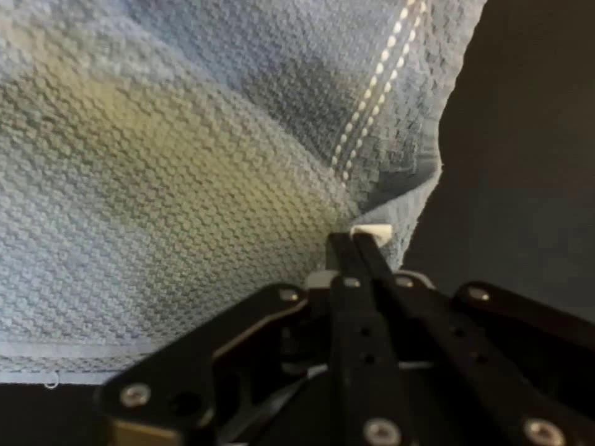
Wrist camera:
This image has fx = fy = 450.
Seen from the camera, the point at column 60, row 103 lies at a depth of 5.7 inches.
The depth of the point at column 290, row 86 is 7.1 inches.
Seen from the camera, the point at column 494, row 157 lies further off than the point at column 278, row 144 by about 4.1 inches.
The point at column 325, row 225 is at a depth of 7.7 inches.
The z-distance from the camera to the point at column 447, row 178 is 10.7 inches.
